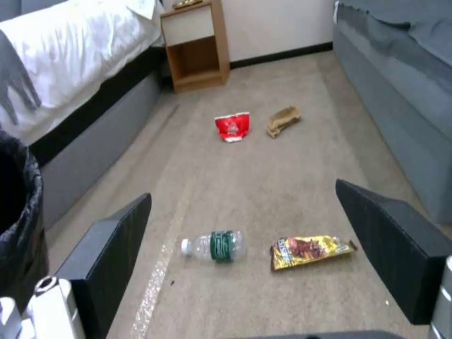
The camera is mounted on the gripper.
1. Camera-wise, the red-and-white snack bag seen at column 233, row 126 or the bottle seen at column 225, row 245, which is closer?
the bottle
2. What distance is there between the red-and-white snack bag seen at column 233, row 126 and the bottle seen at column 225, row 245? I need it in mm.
around 578 millimetres
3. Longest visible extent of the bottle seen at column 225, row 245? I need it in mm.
around 182 millimetres
